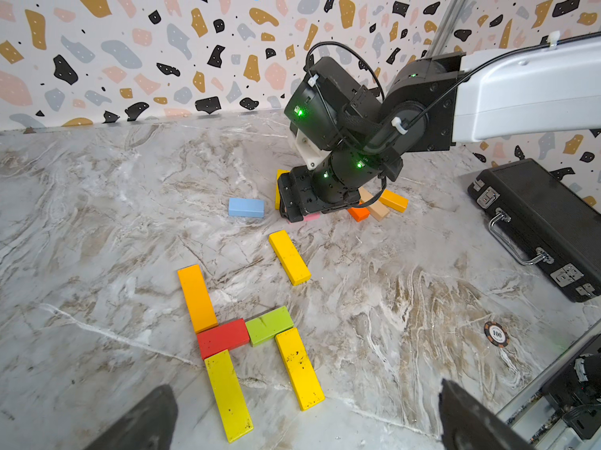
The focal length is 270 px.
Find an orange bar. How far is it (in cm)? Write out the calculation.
Pixel: (197, 296)
Endpoints: (187, 267), (207, 329)
Apparent size = √((207 − 187)² + (329 − 267)²) = 65 px
True size ≈ 9.1 cm
Depth = focal length × true size ÷ apparent size = 270 × 9.1 ÷ 65 = 37.8 cm
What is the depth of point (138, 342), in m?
0.328
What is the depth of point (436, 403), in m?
0.356
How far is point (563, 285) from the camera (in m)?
0.498
